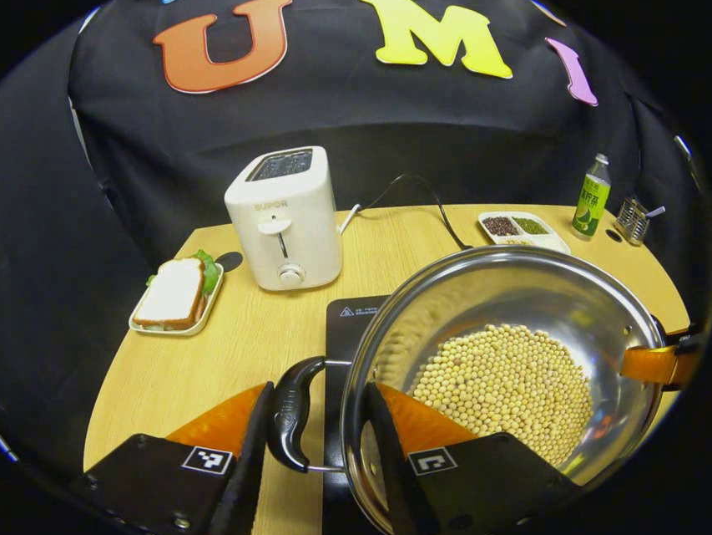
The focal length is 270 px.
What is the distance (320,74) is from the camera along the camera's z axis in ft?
1.216

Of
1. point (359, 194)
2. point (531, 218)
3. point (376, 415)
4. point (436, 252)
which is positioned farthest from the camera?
point (359, 194)

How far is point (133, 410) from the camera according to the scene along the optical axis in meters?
0.178

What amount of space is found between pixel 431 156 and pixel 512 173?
0.236 m

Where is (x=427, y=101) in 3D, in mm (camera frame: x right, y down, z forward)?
(155, -379, 427)

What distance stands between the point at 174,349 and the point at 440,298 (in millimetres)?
303

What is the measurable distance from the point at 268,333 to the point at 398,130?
0.476 m

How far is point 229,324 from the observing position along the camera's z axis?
29.4 cm

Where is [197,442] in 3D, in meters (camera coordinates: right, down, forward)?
(-0.056, 0.073, 0.064)

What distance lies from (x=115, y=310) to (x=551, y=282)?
31.84 inches

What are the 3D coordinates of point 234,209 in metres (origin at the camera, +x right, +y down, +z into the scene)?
(-0.126, -0.070, 0.252)

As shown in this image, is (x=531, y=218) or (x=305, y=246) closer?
(x=305, y=246)

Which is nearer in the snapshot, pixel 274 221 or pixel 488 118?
pixel 274 221

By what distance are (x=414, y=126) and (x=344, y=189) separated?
8.47 inches

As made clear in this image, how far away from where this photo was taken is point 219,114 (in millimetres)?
388

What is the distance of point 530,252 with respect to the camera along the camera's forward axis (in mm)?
189

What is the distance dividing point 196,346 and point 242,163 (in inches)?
16.01

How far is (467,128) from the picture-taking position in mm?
469

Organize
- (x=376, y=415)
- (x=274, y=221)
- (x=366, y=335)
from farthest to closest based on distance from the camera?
(x=274, y=221) > (x=366, y=335) > (x=376, y=415)

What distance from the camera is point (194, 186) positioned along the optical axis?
1.568 feet

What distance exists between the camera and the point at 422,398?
167mm

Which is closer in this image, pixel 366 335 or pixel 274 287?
pixel 366 335

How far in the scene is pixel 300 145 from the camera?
1.533 ft
